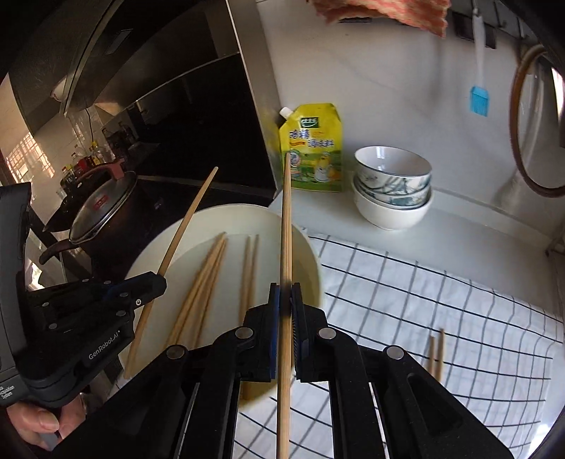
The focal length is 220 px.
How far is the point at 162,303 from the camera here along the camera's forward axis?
29.2 cm

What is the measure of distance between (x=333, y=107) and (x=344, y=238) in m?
0.234

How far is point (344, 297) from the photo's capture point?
10.89 inches

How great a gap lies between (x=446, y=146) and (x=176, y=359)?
1.393 ft

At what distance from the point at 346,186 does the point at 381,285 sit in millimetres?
225

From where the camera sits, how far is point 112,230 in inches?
10.90

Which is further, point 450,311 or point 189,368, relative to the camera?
point 450,311

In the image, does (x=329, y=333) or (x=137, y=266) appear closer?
(x=329, y=333)

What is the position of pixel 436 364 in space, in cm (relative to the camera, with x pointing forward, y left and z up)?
(18.6, -19.0, -15.4)

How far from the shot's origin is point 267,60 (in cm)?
28.9

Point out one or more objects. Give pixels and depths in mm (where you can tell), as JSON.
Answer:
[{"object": "blue brush", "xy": [479, 100]}, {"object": "cloth", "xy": [423, 300], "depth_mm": 242}]

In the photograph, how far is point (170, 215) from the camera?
0.412 m

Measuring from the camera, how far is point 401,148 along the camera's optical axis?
1.042 ft

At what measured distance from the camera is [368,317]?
0.252 metres

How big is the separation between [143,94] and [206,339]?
0.587 metres

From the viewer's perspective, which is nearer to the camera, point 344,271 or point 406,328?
point 406,328

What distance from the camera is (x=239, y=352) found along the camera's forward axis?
0.070 meters

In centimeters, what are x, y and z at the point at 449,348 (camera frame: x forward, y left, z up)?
(19.3, -21.6, -14.0)
